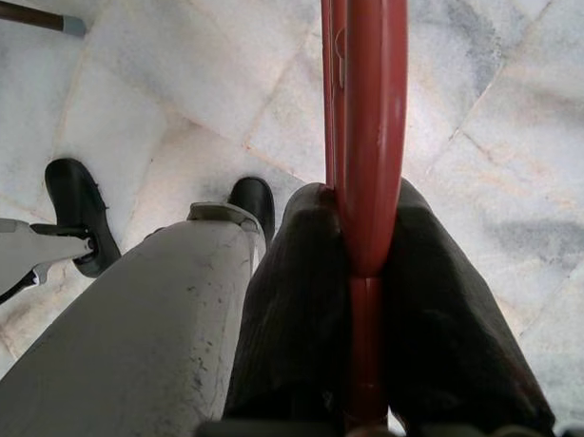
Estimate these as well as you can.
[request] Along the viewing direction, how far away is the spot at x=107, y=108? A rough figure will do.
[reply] Close to 23 inches.
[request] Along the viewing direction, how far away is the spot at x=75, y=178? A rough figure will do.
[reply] Close to 24 inches.
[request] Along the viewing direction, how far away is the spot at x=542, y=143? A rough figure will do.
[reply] Close to 25 inches.
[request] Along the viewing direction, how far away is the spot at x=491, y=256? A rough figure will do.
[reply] Close to 26 inches.
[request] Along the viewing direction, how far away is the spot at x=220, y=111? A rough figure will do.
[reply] Close to 24 inches.
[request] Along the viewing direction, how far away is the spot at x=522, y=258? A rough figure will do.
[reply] Close to 26 inches.
